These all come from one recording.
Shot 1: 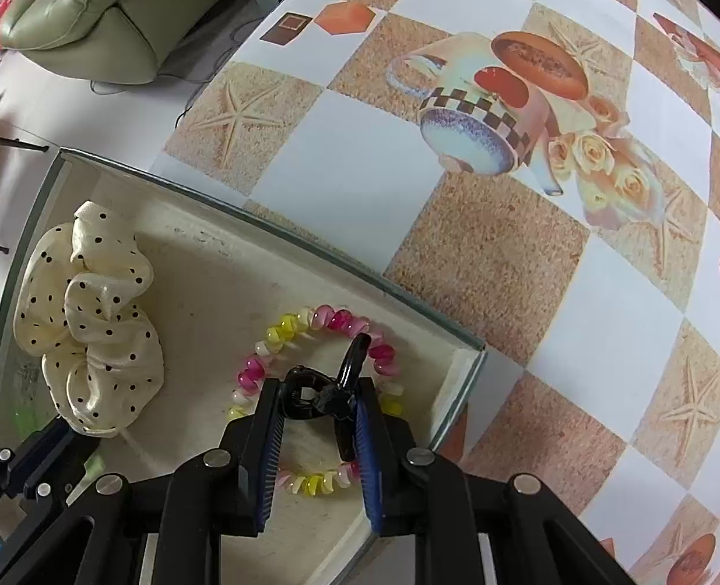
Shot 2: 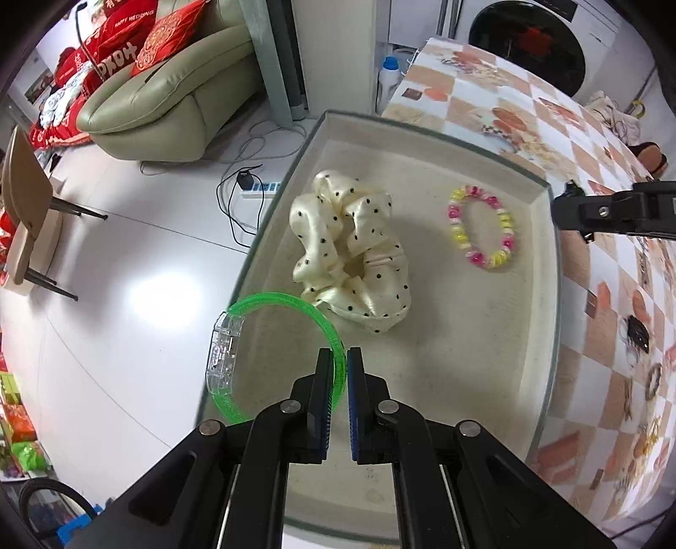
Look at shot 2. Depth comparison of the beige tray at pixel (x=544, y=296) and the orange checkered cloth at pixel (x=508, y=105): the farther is the orange checkered cloth.
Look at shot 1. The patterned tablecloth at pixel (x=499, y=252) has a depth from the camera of 13.0 centimeters.
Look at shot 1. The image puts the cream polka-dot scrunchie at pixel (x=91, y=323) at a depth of 10.6 centimeters.
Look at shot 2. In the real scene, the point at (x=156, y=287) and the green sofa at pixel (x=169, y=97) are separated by 65.8 centimeters, point to point.
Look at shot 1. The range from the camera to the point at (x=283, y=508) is 12.5 centimeters.
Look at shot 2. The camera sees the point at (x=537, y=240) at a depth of 17.8 centimeters.
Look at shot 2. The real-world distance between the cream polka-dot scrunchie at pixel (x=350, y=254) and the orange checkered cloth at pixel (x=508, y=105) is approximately 33.8 centimeters.
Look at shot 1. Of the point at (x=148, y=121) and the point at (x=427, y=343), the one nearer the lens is the point at (x=427, y=343).
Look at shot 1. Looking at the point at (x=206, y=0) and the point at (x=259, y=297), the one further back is the point at (x=206, y=0).
